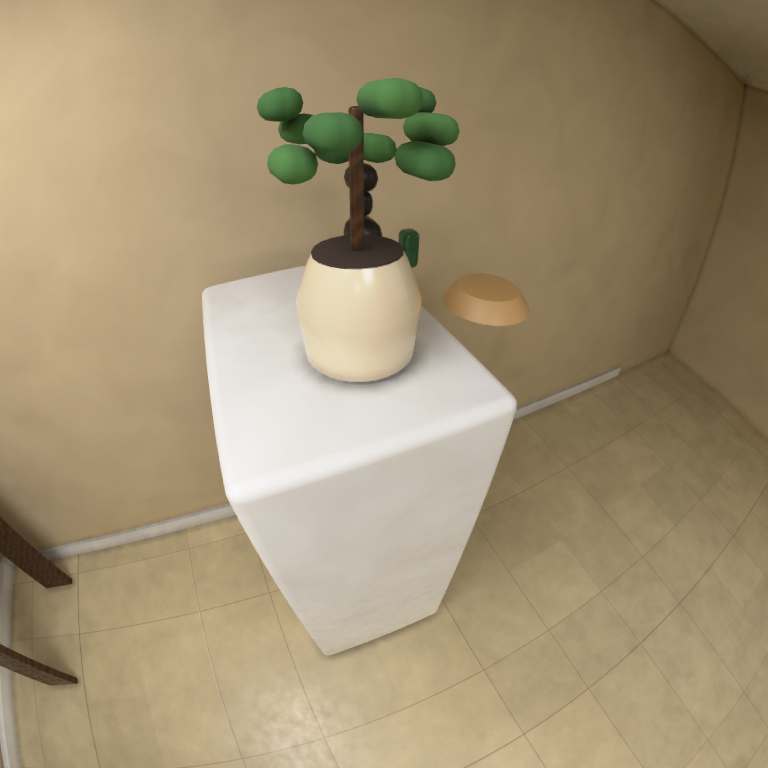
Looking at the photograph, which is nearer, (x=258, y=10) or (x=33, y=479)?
(x=258, y=10)

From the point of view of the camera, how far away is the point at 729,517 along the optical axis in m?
1.942

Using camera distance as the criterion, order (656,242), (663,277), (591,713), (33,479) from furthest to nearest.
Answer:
(663,277)
(656,242)
(33,479)
(591,713)

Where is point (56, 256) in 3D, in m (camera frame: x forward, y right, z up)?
(0.954, -1.117, 0.435)

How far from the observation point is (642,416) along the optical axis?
2760 millimetres

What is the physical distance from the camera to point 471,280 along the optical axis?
1070mm

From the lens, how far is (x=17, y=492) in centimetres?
134.6

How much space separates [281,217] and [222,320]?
0.508 meters

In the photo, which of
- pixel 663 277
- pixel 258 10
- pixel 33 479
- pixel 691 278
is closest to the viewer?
pixel 258 10

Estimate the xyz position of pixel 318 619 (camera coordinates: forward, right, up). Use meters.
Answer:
(1.096, -0.212, -0.762)

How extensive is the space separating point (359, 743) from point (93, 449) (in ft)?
5.875

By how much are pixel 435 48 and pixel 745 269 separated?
3.401 m

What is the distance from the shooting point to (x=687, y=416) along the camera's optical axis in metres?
2.749

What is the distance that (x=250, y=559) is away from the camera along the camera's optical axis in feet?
6.220

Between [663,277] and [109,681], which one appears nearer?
[109,681]

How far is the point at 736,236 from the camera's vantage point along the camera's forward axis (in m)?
2.364

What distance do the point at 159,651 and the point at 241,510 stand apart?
165.6 centimetres

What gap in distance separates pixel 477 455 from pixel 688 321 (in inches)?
151.62

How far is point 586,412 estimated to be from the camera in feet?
9.193

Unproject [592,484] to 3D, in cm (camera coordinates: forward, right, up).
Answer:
(228.0, 138.1, -66.6)

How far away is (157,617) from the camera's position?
156.2 cm

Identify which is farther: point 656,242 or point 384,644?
point 656,242

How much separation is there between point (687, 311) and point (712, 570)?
103.99 inches
